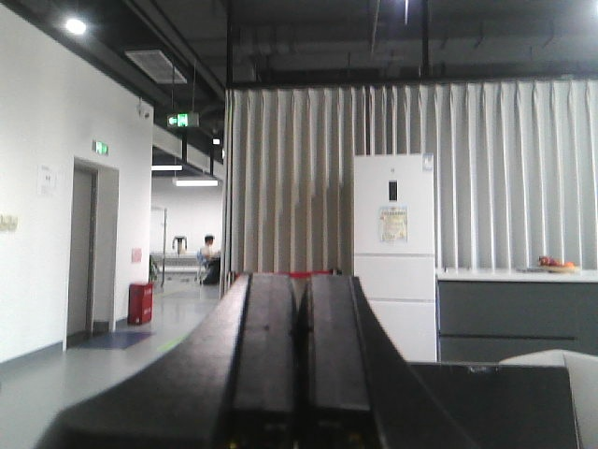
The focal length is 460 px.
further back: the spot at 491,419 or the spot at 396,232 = The spot at 396,232.
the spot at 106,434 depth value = 6.4 cm.
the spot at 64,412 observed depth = 6.8 cm.
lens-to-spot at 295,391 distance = 7.7 cm.
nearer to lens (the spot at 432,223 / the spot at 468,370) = The spot at 468,370.
